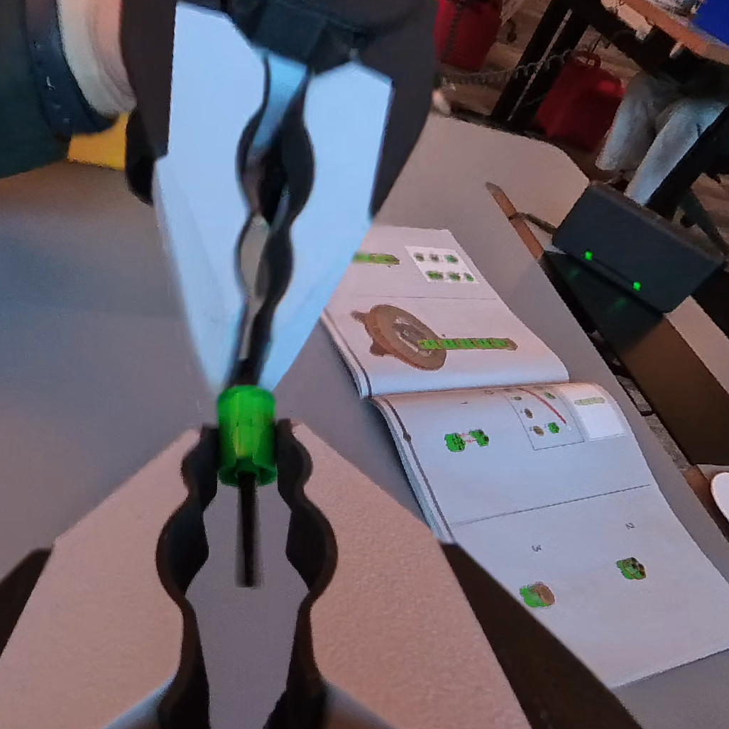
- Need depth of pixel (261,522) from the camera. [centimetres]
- 26.6 centimetres.
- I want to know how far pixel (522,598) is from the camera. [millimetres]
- 294 millimetres, roughly.
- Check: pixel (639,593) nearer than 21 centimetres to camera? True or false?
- false
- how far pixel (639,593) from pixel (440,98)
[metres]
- It comes to 3.128 metres.
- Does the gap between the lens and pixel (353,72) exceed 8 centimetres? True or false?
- true
